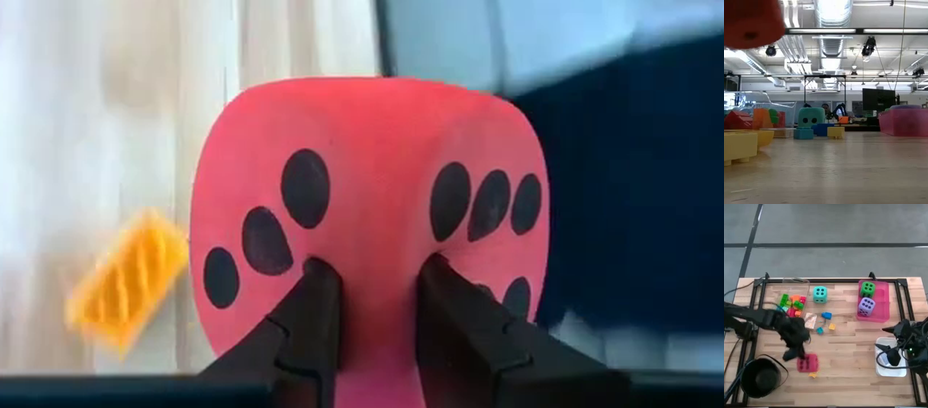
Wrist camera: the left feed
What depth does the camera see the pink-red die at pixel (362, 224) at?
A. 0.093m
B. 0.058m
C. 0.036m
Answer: A
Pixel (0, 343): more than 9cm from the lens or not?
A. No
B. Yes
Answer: B
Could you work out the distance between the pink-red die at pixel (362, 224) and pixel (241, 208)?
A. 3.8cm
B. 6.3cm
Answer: A
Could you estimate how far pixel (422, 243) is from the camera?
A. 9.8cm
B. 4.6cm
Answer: A
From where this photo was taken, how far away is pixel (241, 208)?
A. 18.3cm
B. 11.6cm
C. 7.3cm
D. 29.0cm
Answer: B
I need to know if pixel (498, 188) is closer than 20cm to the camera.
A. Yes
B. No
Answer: A
